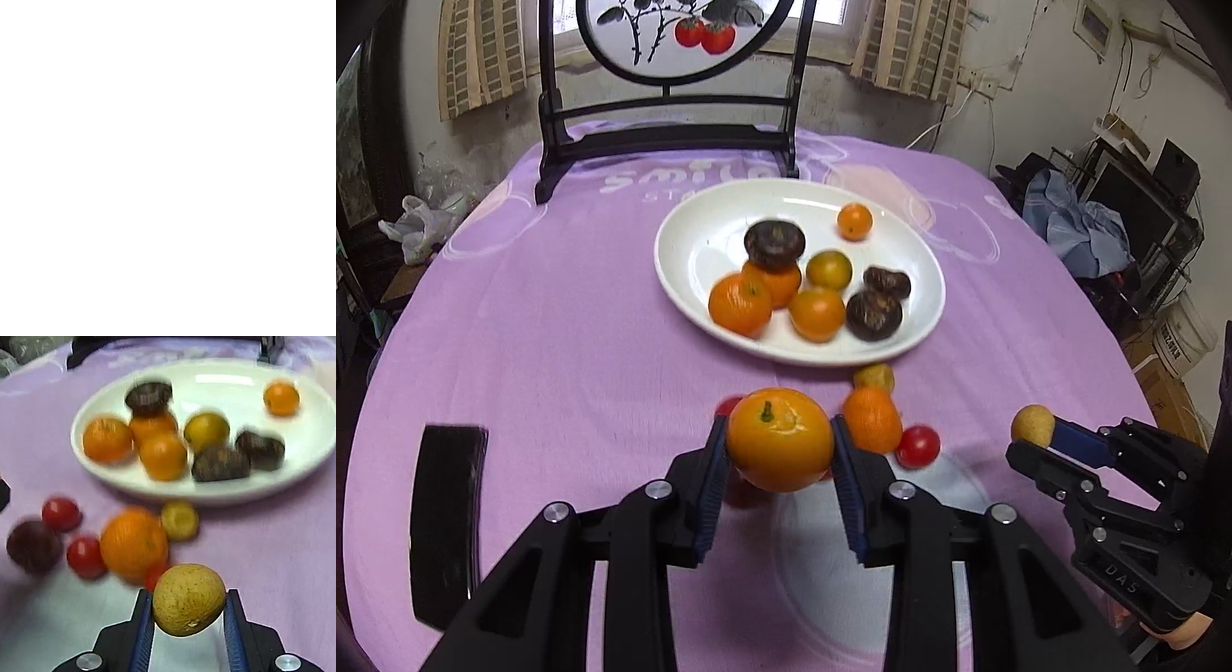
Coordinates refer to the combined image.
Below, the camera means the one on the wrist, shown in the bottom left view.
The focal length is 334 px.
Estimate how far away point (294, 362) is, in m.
0.45
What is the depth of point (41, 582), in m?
0.22
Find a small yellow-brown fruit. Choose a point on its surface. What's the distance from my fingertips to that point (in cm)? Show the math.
Where the fingertips would meet: pixel (192, 608), depth ≈ 12.9 cm
Small yellow-brown fruit: pixel (189, 600), depth ≈ 11.0 cm
Ahead = object depth − fingertip depth = 11.0 − 12.9 = -1.9 cm
Right of the fingertips ≈ -0.1 cm
Down from the fingertips ≈ -0.8 cm
Straight-line distance = √(ahead² + right² + down²) = √((-1.9)² + (-0.1)² + (-0.8)²) = 2.1 cm
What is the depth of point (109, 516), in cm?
25.8
